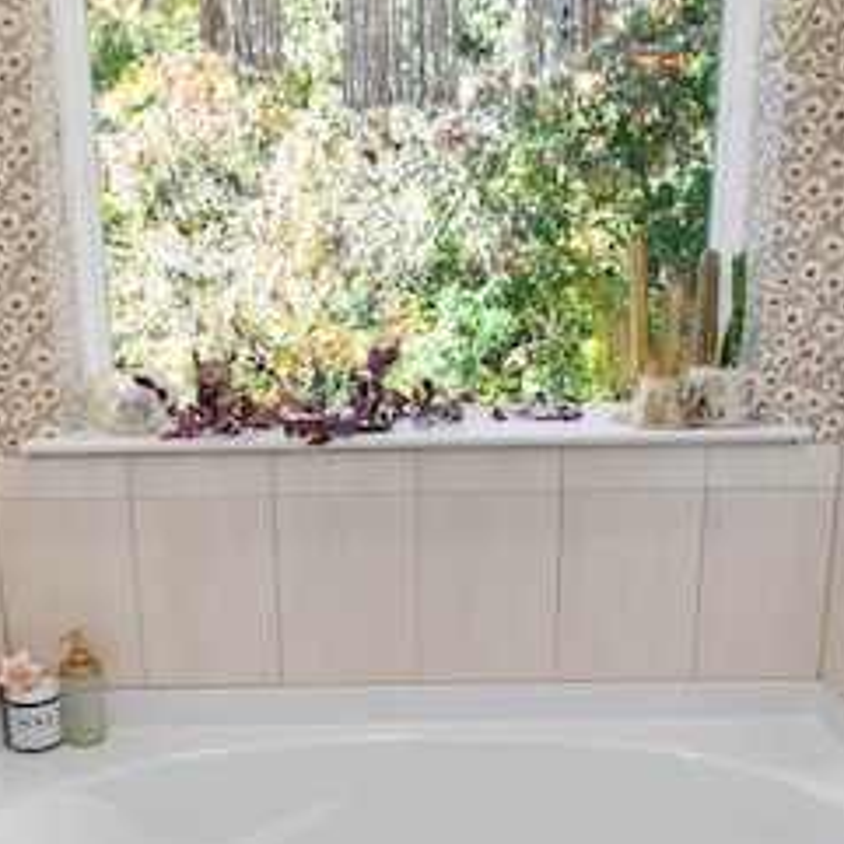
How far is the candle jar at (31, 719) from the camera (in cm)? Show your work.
Endpoints: (39, 677), (39, 753)
Actual size: about 12.9 cm
Size in the image = 753 - 677 = 76 px
Focal length: about 1070 px
Depth = focal length * actual size / size in the image = 1070 * 12.9 / 76 = 181.6 cm
